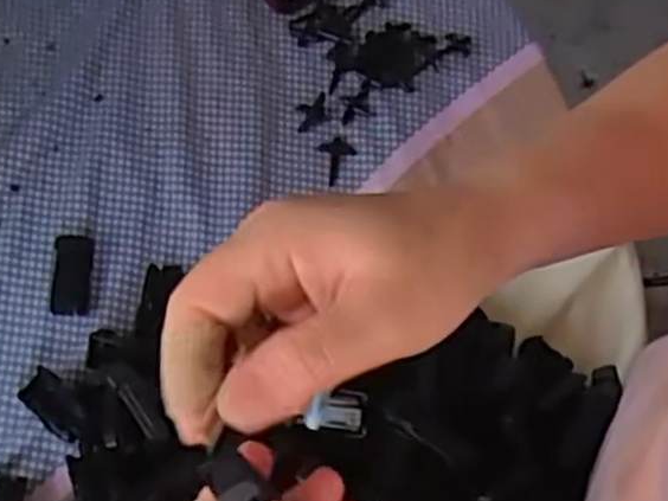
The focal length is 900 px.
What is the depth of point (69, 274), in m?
0.494
